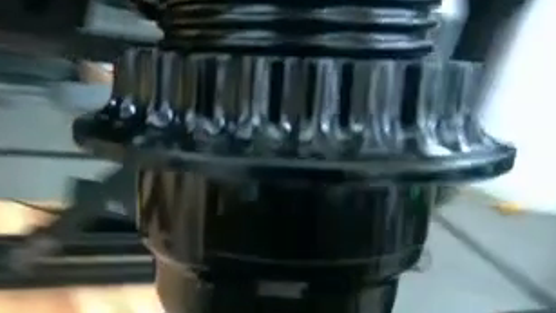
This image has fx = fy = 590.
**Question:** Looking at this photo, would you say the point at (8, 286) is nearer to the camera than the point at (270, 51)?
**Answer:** no

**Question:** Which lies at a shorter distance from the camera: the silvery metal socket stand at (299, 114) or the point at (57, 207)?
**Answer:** silvery metal socket stand at (299, 114)

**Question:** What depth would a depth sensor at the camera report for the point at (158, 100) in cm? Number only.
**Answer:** 7.2

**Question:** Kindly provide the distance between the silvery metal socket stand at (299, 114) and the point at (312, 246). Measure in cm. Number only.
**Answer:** 1.6

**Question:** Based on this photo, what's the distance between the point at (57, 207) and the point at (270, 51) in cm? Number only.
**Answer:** 67.2

